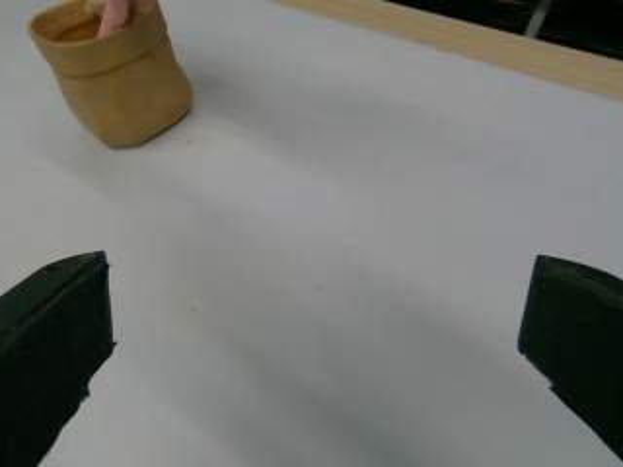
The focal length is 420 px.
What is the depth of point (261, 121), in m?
0.30
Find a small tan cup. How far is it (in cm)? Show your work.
Location: (119, 72)
Edges: (63, 91), (167, 39)
Size in the image = √((167 − 63)² + (91 − 39)²) = 116 px
Actual size ≈ 7.2 cm
Depth = focal length × actual size / size in the image = 420 × 7.2 / 116 = 26.1 cm
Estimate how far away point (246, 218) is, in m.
0.25
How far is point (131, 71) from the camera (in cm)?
25.4
